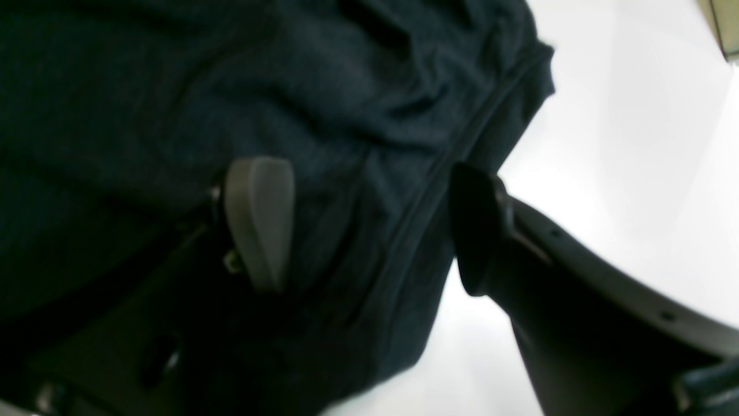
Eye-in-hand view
**Question:** Distance, the spot at pixel <575, 192> to the spot at pixel <476, 278>?
[a] 25cm [b] 12cm
**Answer:** b

**Question:** Distance, the spot at pixel <540, 122> to the spot at pixel <659, 203>?
[a] 10cm [b] 6cm
**Answer:** a

**Question:** Distance, the spot at pixel <89, 226> to the spot at pixel <285, 115>?
[a] 7cm [b] 14cm
**Answer:** a

**Question:** If I'm looking through this camera, how far away is the spot at pixel <93, 142>?
[a] 9cm [b] 41cm [c] 20cm [d] 86cm
**Answer:** a

**Question:** Say the depth of the spot at pixel <285, 115>.
[a] 18cm [b] 11cm
**Answer:** b

